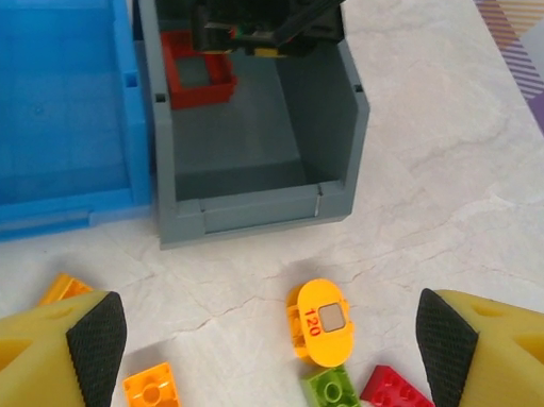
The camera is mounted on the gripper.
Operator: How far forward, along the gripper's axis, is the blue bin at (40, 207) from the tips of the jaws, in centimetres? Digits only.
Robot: 15.9
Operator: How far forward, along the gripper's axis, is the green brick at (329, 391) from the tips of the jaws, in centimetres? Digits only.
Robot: 13.3
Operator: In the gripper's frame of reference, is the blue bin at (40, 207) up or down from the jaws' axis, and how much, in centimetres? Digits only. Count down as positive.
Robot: 7.6
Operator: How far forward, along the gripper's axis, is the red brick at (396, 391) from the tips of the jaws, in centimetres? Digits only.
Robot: 13.9
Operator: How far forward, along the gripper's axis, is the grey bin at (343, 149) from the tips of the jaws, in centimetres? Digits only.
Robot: 22.5
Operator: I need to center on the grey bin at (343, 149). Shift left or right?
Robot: right
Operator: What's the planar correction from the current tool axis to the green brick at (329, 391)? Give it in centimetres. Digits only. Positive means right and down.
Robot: [4.6, 22.3]
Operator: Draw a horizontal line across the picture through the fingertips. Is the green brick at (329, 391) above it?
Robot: no
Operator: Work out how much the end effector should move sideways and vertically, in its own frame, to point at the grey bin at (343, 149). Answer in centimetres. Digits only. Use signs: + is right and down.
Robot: [5.8, 6.5]
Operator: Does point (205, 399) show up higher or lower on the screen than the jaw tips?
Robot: lower
